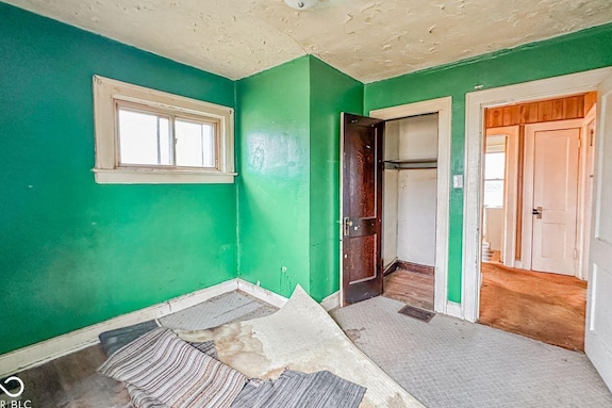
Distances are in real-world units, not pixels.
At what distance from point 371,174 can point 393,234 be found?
147cm

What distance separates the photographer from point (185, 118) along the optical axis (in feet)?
8.79

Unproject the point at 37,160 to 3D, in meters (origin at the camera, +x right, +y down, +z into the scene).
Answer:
(-1.90, -0.31, 1.80)

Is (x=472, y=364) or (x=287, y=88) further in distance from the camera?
(x=287, y=88)

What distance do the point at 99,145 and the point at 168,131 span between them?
0.64m

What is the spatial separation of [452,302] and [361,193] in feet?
4.48

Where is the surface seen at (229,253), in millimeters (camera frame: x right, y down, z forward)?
(-908, 568, 3113)

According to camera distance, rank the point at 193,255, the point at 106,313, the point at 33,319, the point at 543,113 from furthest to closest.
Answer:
the point at 543,113, the point at 193,255, the point at 106,313, the point at 33,319

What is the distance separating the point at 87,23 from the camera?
73.6 inches

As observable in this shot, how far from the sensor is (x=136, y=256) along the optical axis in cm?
235

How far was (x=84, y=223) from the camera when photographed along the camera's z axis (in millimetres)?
2032

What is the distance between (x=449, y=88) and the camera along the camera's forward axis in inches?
103

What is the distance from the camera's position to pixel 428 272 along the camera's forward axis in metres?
3.85

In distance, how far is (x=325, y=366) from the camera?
6.07 feet

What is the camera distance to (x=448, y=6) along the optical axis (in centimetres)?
174

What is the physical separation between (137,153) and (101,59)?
0.78m

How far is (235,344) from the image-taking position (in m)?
2.08

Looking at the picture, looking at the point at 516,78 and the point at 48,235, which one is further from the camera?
the point at 516,78

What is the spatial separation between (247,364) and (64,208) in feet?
5.82

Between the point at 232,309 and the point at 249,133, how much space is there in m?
1.88

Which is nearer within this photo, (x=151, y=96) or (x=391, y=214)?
(x=151, y=96)

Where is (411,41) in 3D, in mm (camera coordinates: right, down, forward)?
(852, -1332, 2167)

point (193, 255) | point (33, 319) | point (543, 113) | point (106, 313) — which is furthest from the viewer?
point (543, 113)
